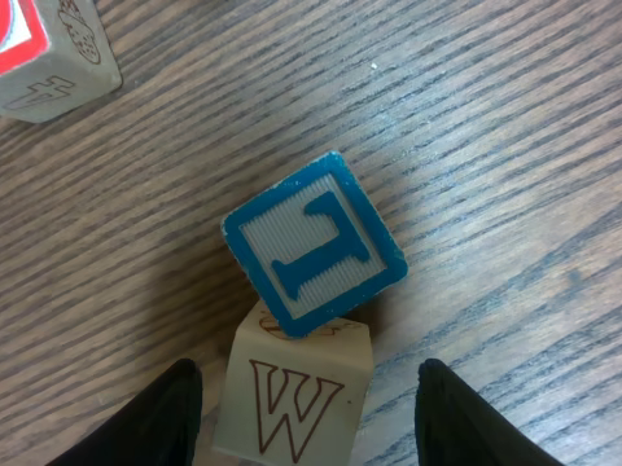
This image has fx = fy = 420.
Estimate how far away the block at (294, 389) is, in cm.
8.9
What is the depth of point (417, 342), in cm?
11.5
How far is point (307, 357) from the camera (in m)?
0.09
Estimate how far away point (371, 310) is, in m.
0.12
